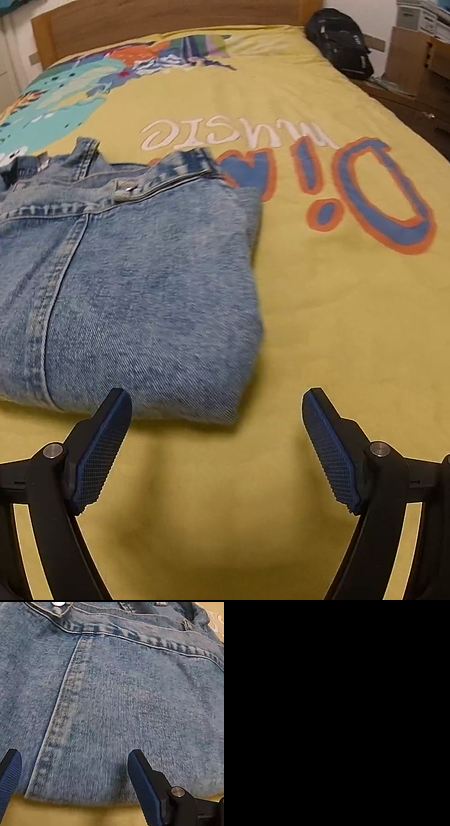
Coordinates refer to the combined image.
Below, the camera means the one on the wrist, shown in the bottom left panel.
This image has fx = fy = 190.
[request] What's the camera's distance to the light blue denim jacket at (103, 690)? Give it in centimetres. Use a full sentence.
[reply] The distance between the lens and the light blue denim jacket at (103, 690) is 16.0 cm.
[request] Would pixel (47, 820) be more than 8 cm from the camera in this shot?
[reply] Yes
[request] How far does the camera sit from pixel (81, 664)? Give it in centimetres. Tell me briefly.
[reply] Along the camera's viewing axis, pixel (81, 664) is 17.0 cm out.
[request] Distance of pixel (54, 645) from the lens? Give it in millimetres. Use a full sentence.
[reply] In this image, the depth of pixel (54, 645) is roughly 179 mm.
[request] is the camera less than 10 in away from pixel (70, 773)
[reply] Yes
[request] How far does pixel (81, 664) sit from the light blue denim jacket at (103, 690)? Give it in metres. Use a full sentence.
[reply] Pixel (81, 664) lies at a distance from the light blue denim jacket at (103, 690) of about 0.034 m.
